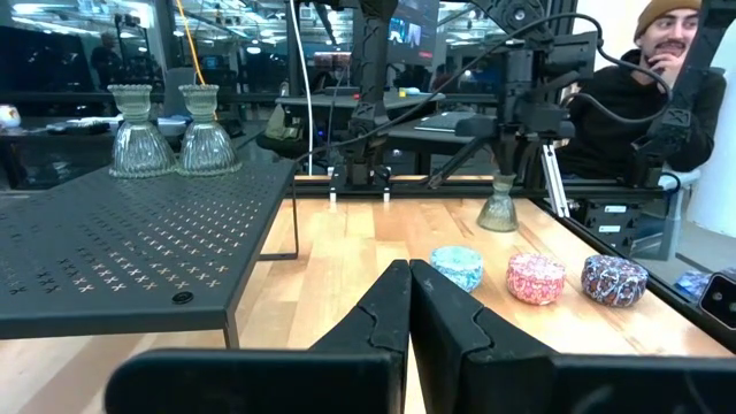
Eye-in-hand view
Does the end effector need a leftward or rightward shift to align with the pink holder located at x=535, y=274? Right
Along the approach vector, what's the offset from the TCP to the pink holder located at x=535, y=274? 26.8 centimetres
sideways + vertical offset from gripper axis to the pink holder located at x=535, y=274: Right by 17.1 centimetres, down by 15.2 centimetres
